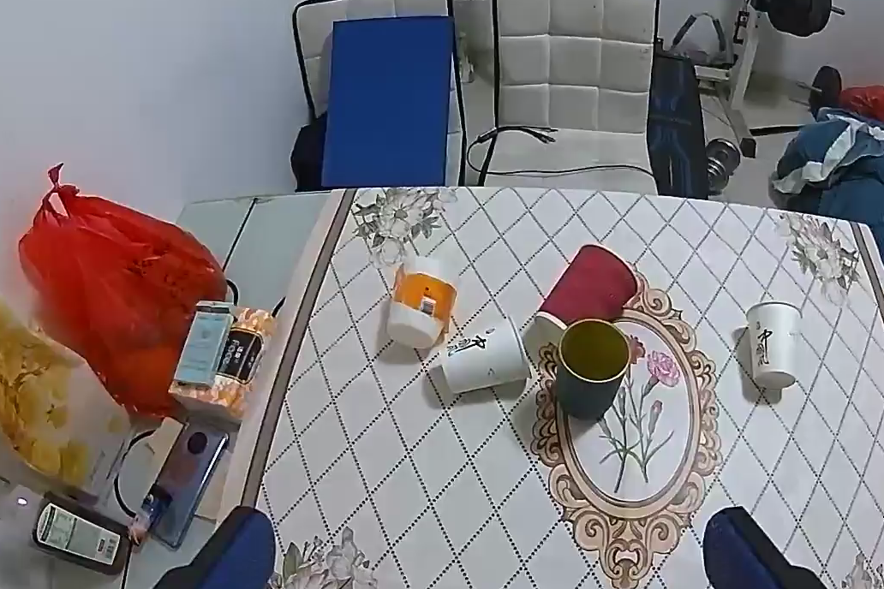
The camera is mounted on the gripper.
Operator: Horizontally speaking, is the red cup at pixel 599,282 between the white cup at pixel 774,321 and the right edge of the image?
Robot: No
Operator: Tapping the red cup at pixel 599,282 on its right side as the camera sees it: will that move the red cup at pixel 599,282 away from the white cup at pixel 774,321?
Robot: Yes
